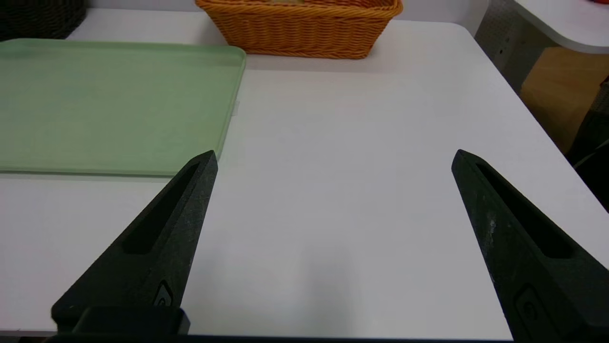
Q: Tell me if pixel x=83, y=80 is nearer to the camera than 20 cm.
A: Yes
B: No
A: B
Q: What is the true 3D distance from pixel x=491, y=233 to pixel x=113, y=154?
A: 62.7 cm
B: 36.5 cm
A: B
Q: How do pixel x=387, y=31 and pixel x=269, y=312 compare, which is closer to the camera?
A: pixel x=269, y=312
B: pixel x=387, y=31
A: A
